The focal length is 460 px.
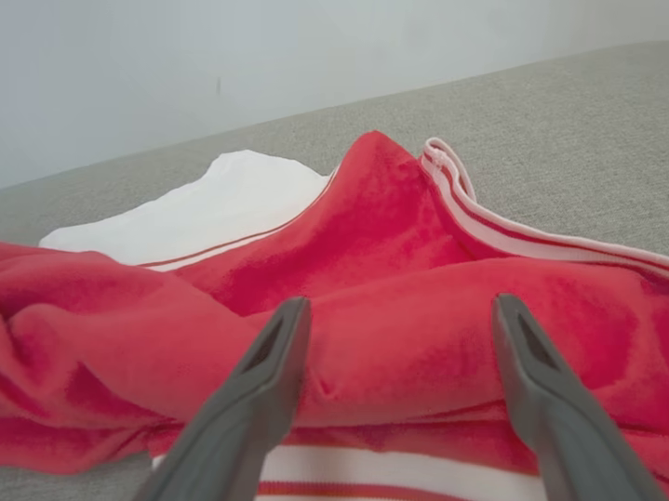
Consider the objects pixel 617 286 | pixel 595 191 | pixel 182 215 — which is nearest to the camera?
pixel 617 286

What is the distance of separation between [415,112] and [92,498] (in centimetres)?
28.0

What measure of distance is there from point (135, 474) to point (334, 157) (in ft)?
0.644

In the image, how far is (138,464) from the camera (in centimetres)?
15.8

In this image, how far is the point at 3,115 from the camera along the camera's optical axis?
1.870 ft

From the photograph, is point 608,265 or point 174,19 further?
point 174,19

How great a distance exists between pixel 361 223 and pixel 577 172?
0.364ft

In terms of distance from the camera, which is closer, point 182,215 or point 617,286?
point 617,286

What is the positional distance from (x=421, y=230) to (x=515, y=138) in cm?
10.3

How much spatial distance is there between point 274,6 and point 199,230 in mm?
343

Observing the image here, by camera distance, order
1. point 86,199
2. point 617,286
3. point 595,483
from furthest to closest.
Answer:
point 86,199
point 617,286
point 595,483

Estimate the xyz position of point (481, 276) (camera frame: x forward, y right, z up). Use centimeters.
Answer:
(12.8, 4.3, -0.7)

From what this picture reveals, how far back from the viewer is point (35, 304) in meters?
0.165

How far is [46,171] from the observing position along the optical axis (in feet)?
1.980

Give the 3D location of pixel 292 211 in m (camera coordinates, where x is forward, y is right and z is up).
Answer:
(0.238, -0.020, 0.019)

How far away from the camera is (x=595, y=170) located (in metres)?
0.210

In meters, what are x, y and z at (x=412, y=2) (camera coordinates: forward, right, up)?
(0.486, 0.082, 0.256)

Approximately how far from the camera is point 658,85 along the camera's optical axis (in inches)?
10.89

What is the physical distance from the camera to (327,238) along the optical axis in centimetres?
19.8

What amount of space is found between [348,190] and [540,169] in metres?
0.099

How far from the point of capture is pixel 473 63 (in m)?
0.512

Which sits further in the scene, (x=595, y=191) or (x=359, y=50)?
(x=359, y=50)

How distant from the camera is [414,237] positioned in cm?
19.4
